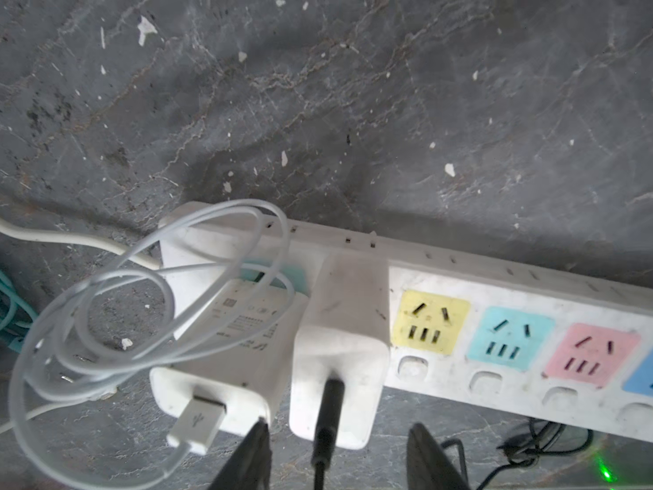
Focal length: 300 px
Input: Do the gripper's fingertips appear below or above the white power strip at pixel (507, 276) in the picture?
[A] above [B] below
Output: [B]
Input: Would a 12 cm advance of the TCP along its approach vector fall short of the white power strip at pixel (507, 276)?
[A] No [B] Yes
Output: [A]
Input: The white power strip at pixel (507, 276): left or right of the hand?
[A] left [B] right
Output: [B]
